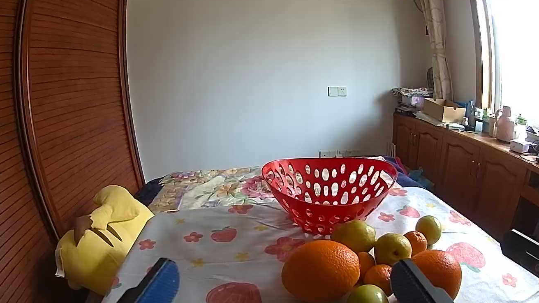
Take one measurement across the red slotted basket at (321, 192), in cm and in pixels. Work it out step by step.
Real span: about 17.2 cm
Edge pixels: (274, 196), (386, 195)
Apparent span = sqrt((386 - 274)^2 + (196 - 195)^2) = 112 px
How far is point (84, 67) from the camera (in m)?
0.68
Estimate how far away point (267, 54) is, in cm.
191.1
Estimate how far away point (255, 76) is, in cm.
197.9
